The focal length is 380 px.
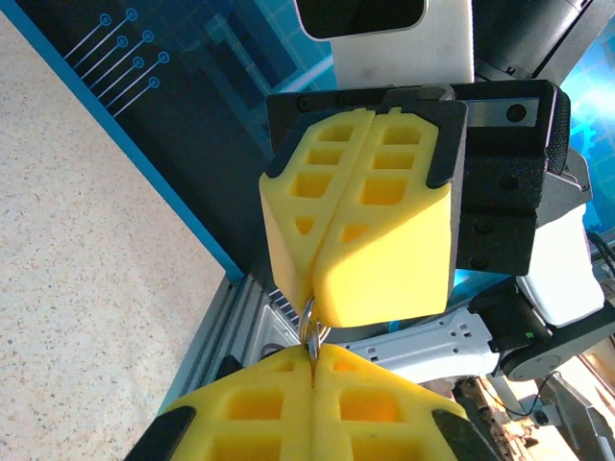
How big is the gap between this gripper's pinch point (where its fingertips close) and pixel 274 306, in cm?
66.9

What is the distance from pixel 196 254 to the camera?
611 millimetres

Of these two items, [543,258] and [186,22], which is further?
[186,22]

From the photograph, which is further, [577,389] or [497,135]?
[577,389]

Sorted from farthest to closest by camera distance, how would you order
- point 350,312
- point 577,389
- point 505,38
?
point 577,389
point 505,38
point 350,312

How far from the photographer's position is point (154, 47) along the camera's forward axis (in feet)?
1.92

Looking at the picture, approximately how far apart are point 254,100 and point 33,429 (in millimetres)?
503

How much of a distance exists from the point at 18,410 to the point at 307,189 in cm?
33.1

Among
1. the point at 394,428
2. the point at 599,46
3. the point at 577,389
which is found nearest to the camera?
the point at 394,428

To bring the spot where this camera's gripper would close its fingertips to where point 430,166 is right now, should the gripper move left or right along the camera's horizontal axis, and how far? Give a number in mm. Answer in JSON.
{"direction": "right", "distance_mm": 28}

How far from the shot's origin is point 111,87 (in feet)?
2.01

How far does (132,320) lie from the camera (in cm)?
42.9

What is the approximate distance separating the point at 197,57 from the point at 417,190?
60.3 centimetres

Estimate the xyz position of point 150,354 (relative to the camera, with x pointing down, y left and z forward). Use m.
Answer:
(0.143, 0.179, 0.425)

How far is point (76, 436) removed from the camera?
1.029 ft

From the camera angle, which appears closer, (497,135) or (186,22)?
(497,135)

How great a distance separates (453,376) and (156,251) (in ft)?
1.36

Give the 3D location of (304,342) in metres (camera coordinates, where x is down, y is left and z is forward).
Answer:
(0.025, 0.001, 0.083)

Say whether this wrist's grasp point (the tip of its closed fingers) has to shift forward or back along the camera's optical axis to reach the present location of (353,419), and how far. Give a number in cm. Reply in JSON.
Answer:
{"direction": "back", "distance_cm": 2.2}

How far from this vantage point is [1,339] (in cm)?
30.5

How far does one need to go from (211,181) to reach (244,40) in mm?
238

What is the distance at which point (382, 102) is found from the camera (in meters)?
0.12

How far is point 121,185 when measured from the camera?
1.776 feet

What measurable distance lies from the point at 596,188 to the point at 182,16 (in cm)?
74.3

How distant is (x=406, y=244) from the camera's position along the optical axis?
81mm

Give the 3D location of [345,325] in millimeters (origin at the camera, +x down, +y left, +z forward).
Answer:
(21, -8, 82)

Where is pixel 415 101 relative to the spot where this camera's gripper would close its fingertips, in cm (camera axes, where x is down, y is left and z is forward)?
(-7.4, -3.2, 2.3)
